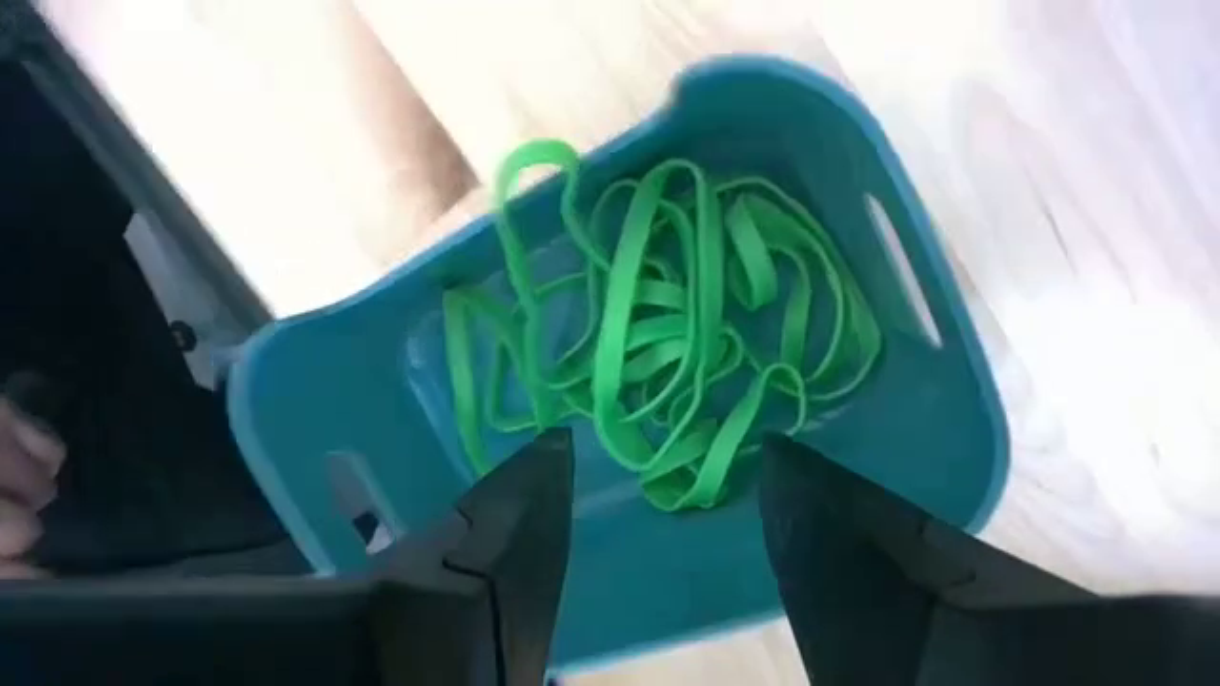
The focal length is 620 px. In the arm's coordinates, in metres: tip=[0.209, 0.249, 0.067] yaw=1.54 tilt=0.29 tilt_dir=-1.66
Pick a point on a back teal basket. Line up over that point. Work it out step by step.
Back teal basket: at (340, 372)
Where the gripper would land: (709, 359)
Error right in the image ≈ -0.099 m
Error up in the image ≈ -0.009 m
Image right, in the arm's axes = (cos(yaw), sin(yaw)) = (cos(1.54), sin(1.54)) = (0.031, 1.000)
Image up, in the arm's axes = (-sin(yaw), cos(yaw)) = (-1.000, 0.031)
Move = error right × image right + error up × image up = -0.099 × (0.031, 1.000) + (-0.009) × (-1.000, 0.031) = (0.006, -0.099) m
New position = tip + move = (0.209, 0.249) + (0.006, -0.099) = (0.215, 0.150) m
Length of the move = √(0.006² + (-0.099)²) = 0.099 m
Already lined up (within 0.02 m)? 0.099 ≥ 0.02, so no
